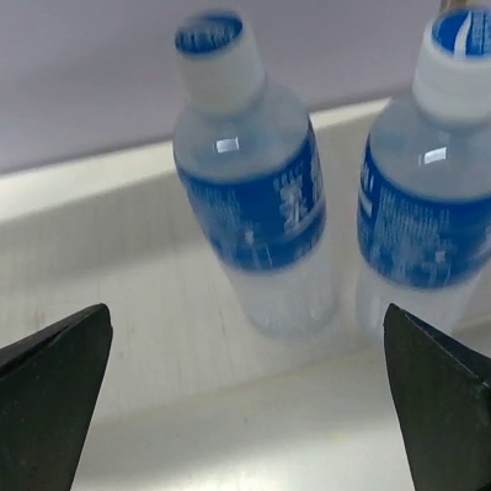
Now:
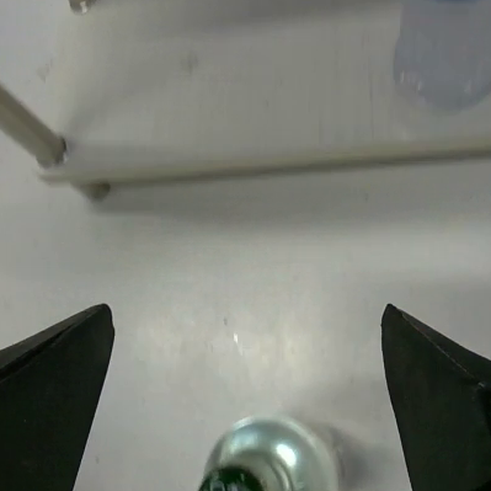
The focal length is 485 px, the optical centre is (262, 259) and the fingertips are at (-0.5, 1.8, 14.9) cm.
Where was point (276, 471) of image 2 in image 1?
out of view
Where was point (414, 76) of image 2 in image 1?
[260, 313]
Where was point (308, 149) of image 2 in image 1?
[171, 400]
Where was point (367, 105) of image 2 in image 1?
[222, 342]
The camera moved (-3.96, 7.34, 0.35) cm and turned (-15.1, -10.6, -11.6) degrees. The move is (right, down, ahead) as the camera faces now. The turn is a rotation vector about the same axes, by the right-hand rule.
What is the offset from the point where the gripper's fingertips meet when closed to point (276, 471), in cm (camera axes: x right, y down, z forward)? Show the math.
Match in image 1: out of view, so can't triangulate
Depth by eye ≈ 19.2 cm
Right of the camera = (x − centre x) × depth ÷ focal length = (276 − 262) × 19.2 ÷ 485 = 0.6 cm
Down from the camera = (y − centre y) × depth ÷ focal length = (471 − 259) × 19.2 ÷ 485 = 8.4 cm
From the fingertips = (right, down, depth) − fingertips = (0.6, 8.4, 19.2) − (-0.5, 1.8, 14.9) = (1.1, 6.6, 4.3) cm
Between the fingers? no
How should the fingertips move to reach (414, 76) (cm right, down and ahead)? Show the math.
Match in image 1: (260, 313)
Lens distortion: small
Corrected for the turn = (260, 313) rotated by (15.1, 10.6, 11.6) degrees = (353, 193)
Disparity in y = 193 − 76 = 117 px
Pixels from centre = 193 − 259 = -66 px
Depth = (focal length × move down − pixels from centre × move ahead) ÷ disparity = (485 × 7.34 − (-66) × 0.35) ÷ 117 = (3559.9 − (-23.1)) ÷ 117 = 3583 ÷ 117 = 30.6 cm
Right of the camera = (x − centre x) × depth ÷ focal length = (414 − 262) × 30.6 ÷ 485 = 9.6 cm
Down from the camera = (y − centre y) × depth ÷ focal length = (76 − 259) × 30.6 ÷ 485 = -11.5 cm
From the fingertips = (right, down, depth) − fingertips = (9.6, -11.5, 30.6) − (-0.5, 1.8, 14.9) = (10.1, -13.3, 15.7) cm
Between the fingers? no
